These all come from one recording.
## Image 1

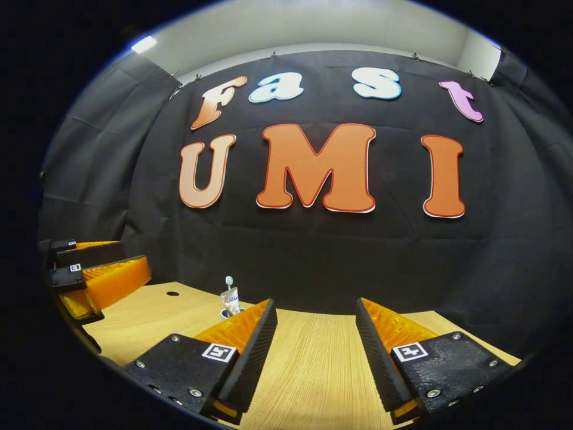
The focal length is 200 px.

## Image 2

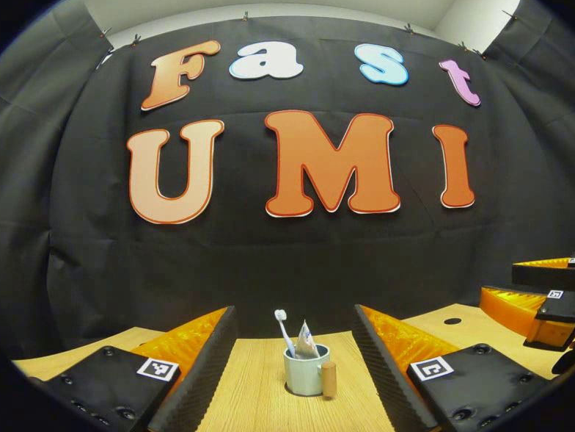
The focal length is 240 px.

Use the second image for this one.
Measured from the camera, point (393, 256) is 0.623 m away.
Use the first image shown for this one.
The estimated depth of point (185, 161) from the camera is 0.746 m.
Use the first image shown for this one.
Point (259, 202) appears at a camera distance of 0.614 m.
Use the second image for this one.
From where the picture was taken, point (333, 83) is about 0.617 m away.
